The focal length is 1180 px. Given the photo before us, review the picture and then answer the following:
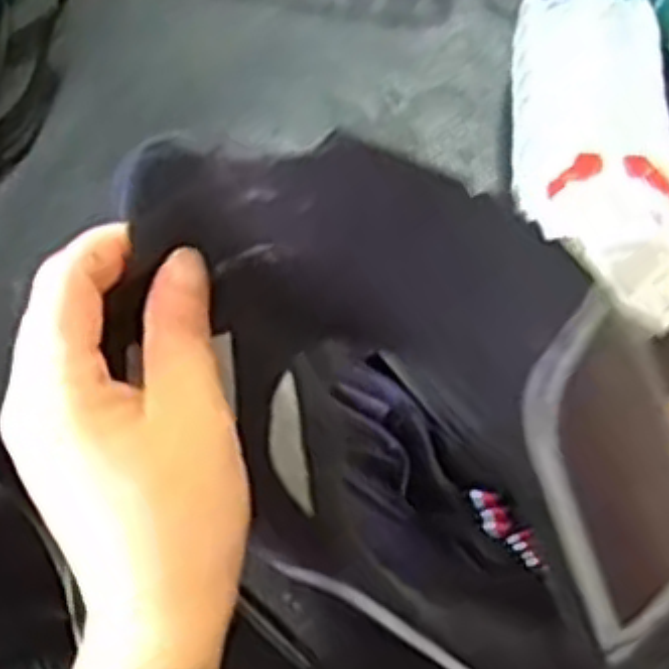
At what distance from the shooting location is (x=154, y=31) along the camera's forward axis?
61.0cm

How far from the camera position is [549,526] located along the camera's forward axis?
0.352 m

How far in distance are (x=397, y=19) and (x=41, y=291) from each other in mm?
370

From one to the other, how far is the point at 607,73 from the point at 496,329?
25.5 cm

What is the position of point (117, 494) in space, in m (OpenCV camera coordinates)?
(-0.055, 0.040, 0.292)

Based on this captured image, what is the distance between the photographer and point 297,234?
0.322 metres

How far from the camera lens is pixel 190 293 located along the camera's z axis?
0.326 meters

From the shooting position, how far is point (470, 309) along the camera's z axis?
335mm

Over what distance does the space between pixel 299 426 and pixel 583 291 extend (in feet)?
0.298

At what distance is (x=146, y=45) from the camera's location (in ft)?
1.986

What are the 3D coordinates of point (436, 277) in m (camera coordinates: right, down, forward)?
(0.027, -0.015, 0.331)

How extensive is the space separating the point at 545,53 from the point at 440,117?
0.055 m

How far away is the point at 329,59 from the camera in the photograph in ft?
1.984

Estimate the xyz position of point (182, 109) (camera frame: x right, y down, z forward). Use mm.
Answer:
(-75, -108, 584)

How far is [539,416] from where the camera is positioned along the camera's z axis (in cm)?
34.5

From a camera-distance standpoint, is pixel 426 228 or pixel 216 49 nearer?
pixel 426 228

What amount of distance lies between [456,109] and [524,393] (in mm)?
277

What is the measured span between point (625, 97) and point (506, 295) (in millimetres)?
238

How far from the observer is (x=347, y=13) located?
2.054 ft
